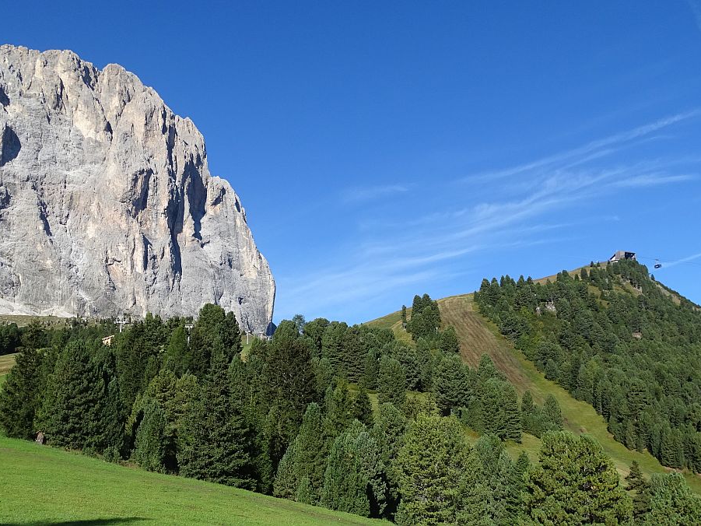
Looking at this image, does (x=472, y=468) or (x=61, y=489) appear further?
(x=472, y=468)

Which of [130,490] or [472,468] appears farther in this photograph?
[472,468]

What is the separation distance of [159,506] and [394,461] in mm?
43201

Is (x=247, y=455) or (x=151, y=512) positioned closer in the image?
(x=151, y=512)

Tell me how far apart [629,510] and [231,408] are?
135 ft

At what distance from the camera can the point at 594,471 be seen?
198 ft

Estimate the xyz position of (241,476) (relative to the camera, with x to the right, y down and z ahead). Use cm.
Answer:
(-1157, 2267, 6184)

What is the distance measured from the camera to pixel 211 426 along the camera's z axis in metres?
60.6

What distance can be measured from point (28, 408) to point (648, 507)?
78.7m

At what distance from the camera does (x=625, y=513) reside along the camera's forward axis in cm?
5826

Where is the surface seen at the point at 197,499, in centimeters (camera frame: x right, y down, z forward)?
(-992, 1533, 3759)

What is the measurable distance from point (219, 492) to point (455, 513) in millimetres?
25838

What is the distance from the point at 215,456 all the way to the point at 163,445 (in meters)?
5.57

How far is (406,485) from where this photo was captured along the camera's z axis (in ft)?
202

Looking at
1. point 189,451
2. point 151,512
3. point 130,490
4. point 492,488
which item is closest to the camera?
point 151,512

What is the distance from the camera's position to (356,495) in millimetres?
57649

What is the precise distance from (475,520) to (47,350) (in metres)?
54.9

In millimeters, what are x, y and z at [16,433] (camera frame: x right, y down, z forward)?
(-35110, 18019, 60407)

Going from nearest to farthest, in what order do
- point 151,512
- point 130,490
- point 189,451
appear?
point 151,512, point 130,490, point 189,451

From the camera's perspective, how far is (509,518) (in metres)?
69.7

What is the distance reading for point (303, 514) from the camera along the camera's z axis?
41.4 meters

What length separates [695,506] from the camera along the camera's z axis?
69.1 meters

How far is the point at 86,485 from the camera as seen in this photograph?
117 ft
